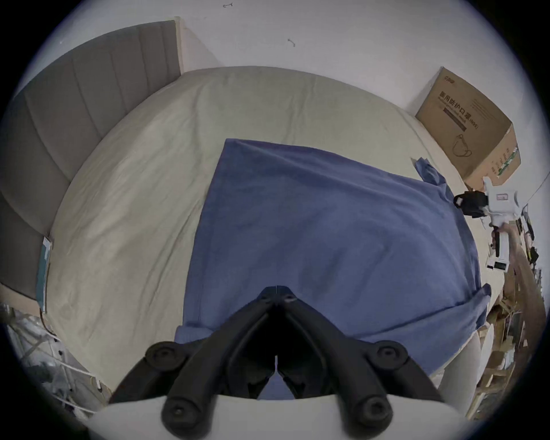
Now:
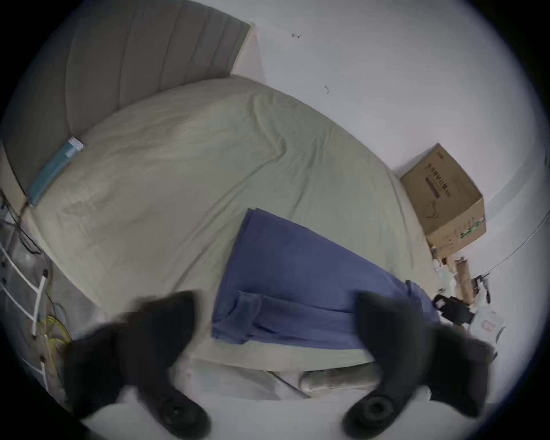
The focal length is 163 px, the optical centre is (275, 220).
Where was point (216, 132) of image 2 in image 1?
[146, 163]
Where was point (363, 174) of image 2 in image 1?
[370, 126]
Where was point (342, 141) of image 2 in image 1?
[331, 92]
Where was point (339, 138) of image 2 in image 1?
[327, 90]
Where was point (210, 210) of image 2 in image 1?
[143, 287]
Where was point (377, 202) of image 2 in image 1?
[399, 160]
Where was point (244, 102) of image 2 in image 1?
[188, 100]
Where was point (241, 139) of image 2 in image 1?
[175, 155]
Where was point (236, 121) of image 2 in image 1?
[172, 132]
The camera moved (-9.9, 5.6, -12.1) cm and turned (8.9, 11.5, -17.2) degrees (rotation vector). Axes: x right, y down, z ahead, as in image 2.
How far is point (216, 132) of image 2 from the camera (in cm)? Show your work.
Same point in image 1: (146, 163)
Lens distortion: too large to triangulate
Depth by eye ≈ 30.7 cm
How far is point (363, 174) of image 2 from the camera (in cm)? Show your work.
Same point in image 1: (370, 126)
Lens distortion: too large to triangulate
Depth by eye ≈ 56.8 cm
